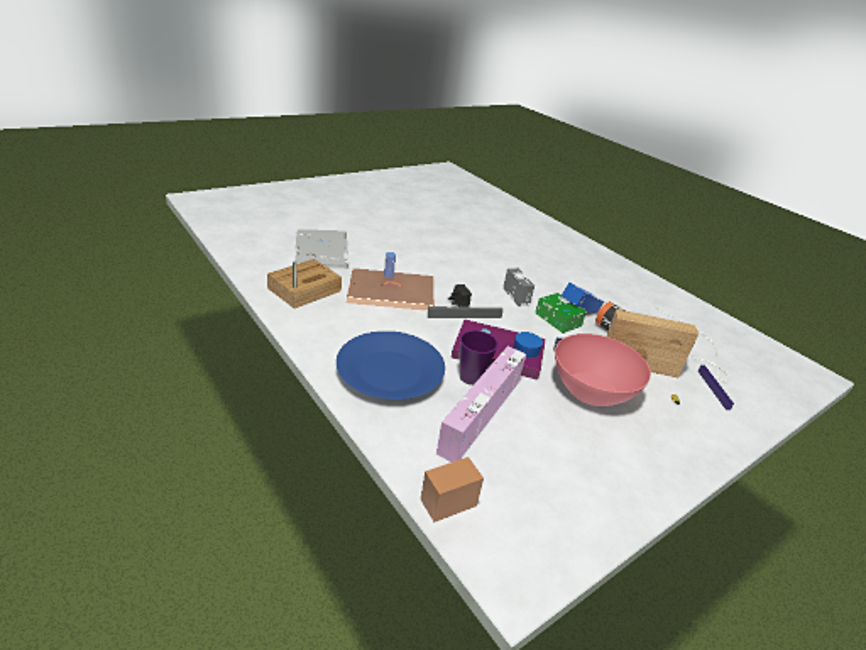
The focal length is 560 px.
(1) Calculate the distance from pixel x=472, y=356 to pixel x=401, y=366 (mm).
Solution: 145
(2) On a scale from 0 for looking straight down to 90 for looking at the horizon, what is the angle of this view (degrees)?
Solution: 56
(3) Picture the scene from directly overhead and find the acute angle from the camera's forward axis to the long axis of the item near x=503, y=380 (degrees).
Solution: 26
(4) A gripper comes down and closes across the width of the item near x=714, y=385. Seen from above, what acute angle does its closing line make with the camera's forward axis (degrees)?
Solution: 86
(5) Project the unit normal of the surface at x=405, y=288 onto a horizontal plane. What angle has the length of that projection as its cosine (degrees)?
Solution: 88
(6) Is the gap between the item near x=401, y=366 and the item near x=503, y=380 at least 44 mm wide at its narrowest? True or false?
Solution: true
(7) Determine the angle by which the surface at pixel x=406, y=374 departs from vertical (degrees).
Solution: 90
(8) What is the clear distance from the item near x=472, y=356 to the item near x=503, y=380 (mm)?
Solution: 9
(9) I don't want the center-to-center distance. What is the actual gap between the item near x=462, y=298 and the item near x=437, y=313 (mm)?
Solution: 27
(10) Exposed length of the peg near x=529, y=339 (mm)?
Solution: 25
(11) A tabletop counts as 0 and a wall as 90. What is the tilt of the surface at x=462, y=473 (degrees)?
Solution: 0
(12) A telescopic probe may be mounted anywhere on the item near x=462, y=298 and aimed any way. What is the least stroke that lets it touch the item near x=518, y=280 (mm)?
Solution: 117
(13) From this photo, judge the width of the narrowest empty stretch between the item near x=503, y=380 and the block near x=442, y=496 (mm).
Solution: 38
